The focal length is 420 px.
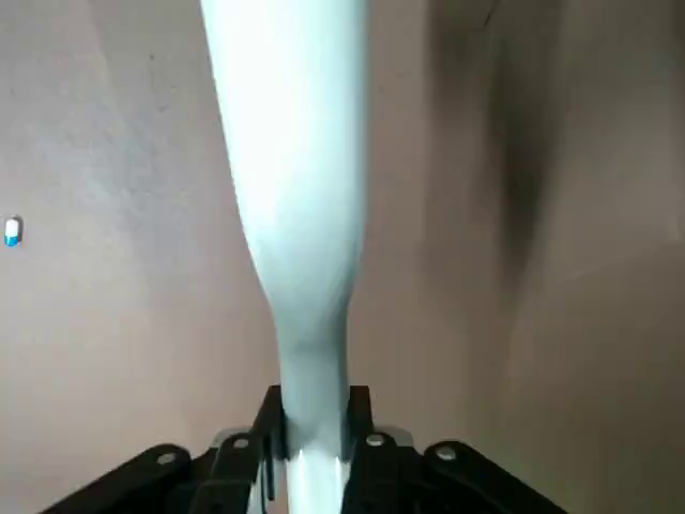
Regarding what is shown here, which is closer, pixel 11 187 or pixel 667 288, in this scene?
pixel 11 187

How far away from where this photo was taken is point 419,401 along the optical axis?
0.36m

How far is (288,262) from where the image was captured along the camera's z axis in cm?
11.1

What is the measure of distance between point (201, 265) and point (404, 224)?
14.8cm

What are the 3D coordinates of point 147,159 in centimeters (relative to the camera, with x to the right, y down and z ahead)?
(-12.6, -6.4, 26.5)

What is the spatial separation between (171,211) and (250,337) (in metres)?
0.12

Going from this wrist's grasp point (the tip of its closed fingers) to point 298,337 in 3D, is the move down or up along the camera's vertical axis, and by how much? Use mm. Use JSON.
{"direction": "up", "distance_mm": 32}

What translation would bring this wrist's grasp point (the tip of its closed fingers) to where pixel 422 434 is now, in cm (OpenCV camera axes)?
(8.1, 10.8, 22.7)

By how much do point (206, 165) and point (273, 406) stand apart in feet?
0.60

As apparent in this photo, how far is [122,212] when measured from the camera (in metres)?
0.28

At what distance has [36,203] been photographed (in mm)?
280

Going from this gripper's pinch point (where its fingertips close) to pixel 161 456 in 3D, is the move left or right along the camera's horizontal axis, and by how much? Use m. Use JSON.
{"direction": "left", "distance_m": 0.037}

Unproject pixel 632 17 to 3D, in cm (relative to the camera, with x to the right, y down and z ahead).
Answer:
(15.8, -13.2, 22.6)

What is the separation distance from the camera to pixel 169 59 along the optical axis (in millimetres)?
238

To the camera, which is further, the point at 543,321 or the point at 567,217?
the point at 543,321

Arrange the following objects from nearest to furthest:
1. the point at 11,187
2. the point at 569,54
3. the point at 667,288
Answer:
1. the point at 569,54
2. the point at 11,187
3. the point at 667,288

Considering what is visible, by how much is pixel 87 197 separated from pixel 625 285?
1.274 ft

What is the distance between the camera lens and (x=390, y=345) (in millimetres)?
333

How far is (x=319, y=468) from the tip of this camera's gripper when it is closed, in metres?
0.02

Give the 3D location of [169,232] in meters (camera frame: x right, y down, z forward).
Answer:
(-0.122, -0.018, 0.288)

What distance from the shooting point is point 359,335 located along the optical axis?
0.33 metres

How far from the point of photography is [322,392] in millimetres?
128

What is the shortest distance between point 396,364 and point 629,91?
24.6 centimetres

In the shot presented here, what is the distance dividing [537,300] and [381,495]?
27.1 centimetres

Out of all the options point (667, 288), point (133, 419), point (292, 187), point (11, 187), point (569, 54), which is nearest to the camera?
point (292, 187)

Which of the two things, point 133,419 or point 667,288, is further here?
point 133,419

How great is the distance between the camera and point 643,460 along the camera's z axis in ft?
1.30
